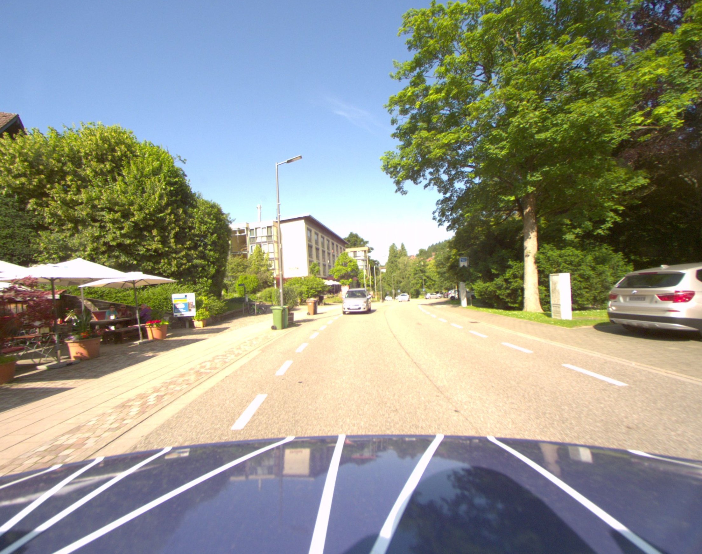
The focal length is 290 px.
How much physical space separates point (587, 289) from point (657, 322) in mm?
8273

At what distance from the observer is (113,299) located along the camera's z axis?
41.5 ft

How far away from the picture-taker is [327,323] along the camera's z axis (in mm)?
13795

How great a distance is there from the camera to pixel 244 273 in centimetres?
3620

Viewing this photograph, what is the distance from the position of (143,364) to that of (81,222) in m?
10.4

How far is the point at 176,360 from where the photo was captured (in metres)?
7.14

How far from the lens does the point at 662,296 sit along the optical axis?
637 centimetres

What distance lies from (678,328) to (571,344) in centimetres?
189

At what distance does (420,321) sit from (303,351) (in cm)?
769

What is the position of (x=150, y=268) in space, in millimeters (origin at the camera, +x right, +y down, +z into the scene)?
(-9770, -399, 13840)

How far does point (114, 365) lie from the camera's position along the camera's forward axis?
22.9ft

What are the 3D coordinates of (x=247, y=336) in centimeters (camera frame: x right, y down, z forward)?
(-391, 223, 1064)

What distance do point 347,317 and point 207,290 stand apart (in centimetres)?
791

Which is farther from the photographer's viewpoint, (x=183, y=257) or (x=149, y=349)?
(x=183, y=257)

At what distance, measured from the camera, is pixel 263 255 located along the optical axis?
39627mm

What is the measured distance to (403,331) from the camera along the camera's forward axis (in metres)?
10.6

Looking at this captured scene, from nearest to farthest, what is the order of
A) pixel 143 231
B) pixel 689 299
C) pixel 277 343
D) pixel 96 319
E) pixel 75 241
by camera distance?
pixel 689 299, pixel 277 343, pixel 96 319, pixel 75 241, pixel 143 231

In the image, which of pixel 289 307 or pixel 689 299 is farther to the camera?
pixel 289 307

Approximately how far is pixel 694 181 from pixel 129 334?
36.3 m

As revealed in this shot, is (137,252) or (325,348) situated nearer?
(325,348)

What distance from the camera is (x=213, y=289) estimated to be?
16.1 meters

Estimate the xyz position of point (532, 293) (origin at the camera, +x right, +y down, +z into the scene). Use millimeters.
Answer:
(9090, 836, 14873)

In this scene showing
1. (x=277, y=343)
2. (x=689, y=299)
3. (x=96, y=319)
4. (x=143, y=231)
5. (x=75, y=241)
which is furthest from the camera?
(x=143, y=231)
